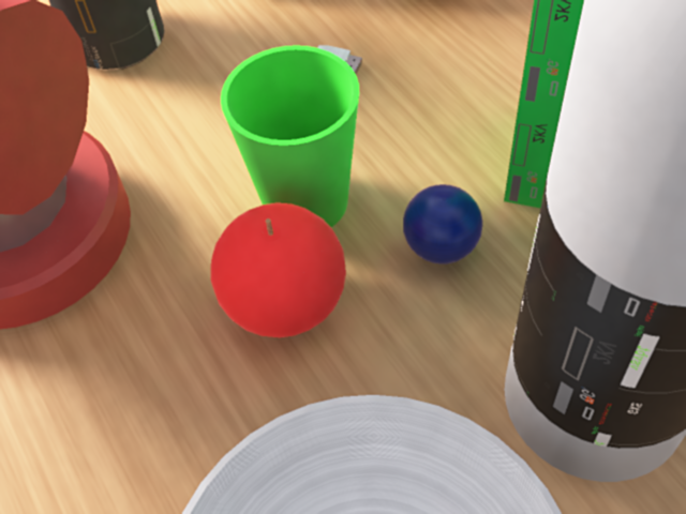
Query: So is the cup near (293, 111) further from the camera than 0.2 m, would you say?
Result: yes
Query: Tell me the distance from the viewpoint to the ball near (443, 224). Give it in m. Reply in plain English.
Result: The ball near (443, 224) lies at roughly 0.44 m from the camera.
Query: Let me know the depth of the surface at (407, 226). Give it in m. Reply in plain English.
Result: The depth of the surface at (407, 226) is 0.46 m.
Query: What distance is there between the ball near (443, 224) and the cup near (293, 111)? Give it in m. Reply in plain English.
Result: The direct distance between the ball near (443, 224) and the cup near (293, 111) works out to 0.11 m.
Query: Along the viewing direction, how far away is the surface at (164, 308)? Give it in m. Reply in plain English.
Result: Seen from the camera, the surface at (164, 308) lies at a depth of 0.47 m.
